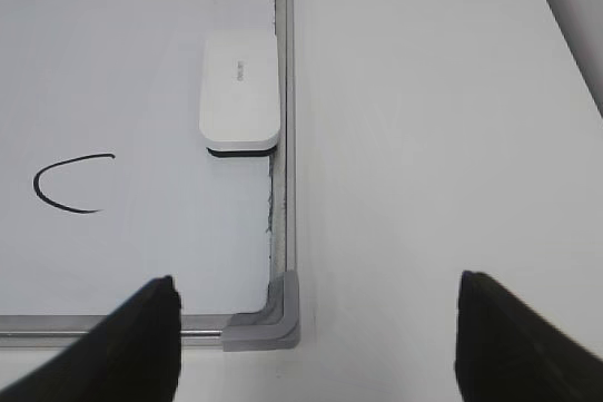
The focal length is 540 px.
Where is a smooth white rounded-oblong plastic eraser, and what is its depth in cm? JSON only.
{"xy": [239, 101], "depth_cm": 43.2}
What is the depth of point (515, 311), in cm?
10.0
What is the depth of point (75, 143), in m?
0.423
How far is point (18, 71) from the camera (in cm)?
46.6
